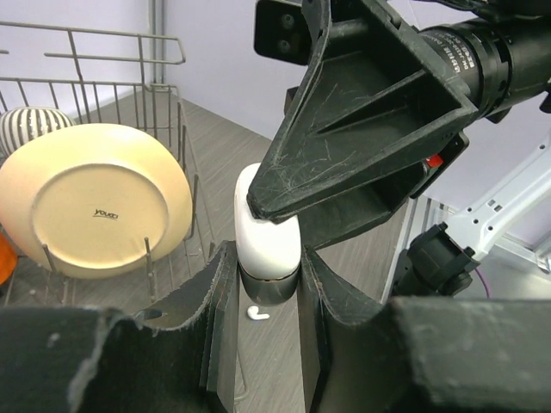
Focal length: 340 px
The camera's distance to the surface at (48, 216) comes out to 34.4 cm.
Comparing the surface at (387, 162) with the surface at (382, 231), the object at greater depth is the surface at (382, 231).
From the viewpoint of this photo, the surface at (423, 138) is 11.6 cm away.
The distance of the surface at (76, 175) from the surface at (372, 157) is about 31.8 cm.
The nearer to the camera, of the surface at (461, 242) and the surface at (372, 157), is the surface at (372, 157).
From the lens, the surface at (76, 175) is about 33.5 cm away.
